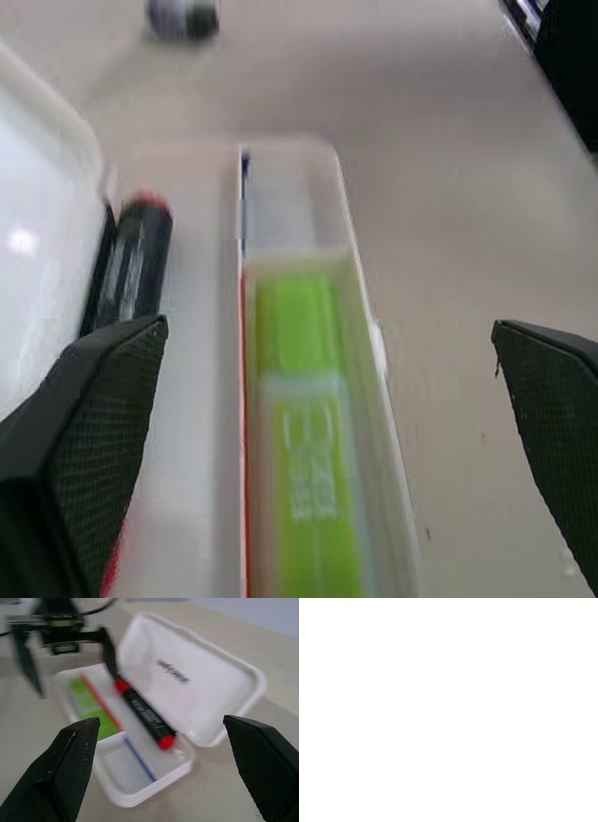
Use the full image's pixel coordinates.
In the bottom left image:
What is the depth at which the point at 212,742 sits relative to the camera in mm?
179

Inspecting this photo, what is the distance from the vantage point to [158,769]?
17.7 cm

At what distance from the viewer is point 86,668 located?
0.872 feet

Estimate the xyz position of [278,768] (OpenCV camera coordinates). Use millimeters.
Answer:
(44, 20, 61)

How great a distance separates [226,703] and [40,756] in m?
0.16

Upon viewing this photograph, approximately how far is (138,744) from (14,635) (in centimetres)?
15.8

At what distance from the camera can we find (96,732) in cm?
9.6

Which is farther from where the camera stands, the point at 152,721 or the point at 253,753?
the point at 152,721

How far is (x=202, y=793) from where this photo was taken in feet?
0.54

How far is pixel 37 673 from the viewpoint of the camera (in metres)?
0.17

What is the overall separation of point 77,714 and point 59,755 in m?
0.16

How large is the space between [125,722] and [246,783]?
0.504 feet

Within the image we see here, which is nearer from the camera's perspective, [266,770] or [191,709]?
[266,770]

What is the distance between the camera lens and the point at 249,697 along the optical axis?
16.5 cm

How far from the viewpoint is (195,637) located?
8.11 inches

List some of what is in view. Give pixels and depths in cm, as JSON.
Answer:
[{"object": "red marker", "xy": [142, 712], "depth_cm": 21.2}, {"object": "lid", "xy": [186, 677], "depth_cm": 20.5}]

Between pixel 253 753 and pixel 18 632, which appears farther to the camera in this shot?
pixel 18 632

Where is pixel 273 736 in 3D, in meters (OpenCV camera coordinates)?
(0.048, 0.010, 0.070)
